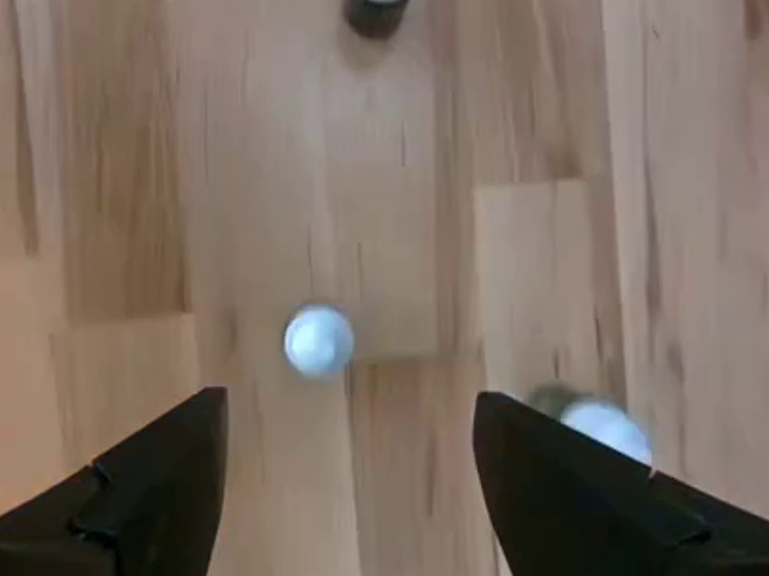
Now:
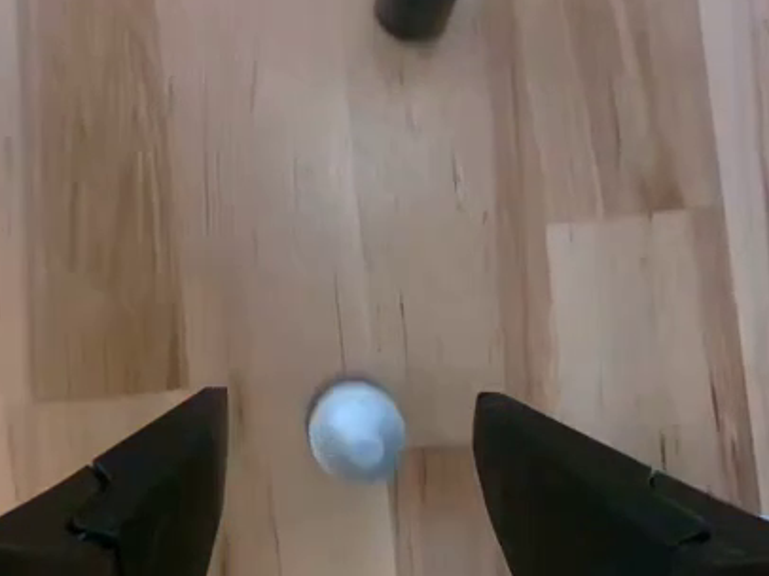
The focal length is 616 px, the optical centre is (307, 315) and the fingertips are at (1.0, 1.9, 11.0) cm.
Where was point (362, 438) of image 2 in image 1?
[326, 352]
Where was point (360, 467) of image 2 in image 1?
[325, 374]
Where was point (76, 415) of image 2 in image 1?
[105, 334]
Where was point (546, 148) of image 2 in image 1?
[476, 127]
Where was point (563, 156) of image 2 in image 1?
[489, 133]
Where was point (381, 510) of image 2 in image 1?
[340, 410]
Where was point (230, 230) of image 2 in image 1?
[225, 187]
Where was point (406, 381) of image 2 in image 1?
[360, 305]
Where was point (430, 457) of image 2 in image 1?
[379, 366]
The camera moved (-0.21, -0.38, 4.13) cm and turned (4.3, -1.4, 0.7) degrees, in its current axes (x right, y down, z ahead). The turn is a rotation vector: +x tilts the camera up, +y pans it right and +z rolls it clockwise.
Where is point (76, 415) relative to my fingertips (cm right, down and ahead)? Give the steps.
Same point in image 1: (105, 334)
Lens distortion: small
Without the rotation = (105, 334) rotated by (-4.3, 1.4, -0.7) degrees = (121, 383)
Disparity in x = 121 - 76 = 45 px
Pixels from centre = 121 - 307 = -186 px
Depth = (focal length × move right - pixels from centre × move ahead) / disparity = (616 × (-0.21) - (-186) × 4.13) / 45 = (-129.36 - (-768.18)) / 45 = 638.82 / 45 = 14.2 cm
Right of the camera = (x - centre x) × depth / focal length = (76 - 307) × 14.2 / 616 = -5.3 cm
Down from the camera = (y - centre y) × depth / focal length = (415 - 315) × 14.2 / 616 = 2.3 cm
Offset = (right, down, depth) - fingertips = (-5.3, 2.3, 14.2) - (1.0, 1.9, 11.0) = (-6.3, 0.4, 3.2) cm
Between the fingers? no
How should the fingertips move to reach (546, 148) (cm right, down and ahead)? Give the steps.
Same point in image 1: (476, 127)
Lens distortion: small
Without the rotation = (476, 127) rotated by (-4.3, 1.4, -0.7) degrees = (487, 173)
Disparity in x = 487 - 546 = -59 px
Pixels from centre = 487 - 307 = 180 px
Depth = (focal length × move right - pixels from centre × move ahead) / disparity = (616 × (-0.21) - 180 × 4.13) / (-59) = (-129.36 - 743.4) / (-59) = -872.76 / (-59) = 14.8 cm
Right of the camera = (x - centre x) × depth / focal length = (546 - 307) × 14.8 / 616 = 5.7 cm
Down from the camera = (y - centre y) × depth / focal length = (148 - 315) × 14.8 / 616 = -4.0 cm
Offset = (right, down, depth) - fingertips = (5.7, -4.0, 14.8) - (1.0, 1.9, 11.0) = (4.7, -5.9, 3.8) cm
Between the fingers? no
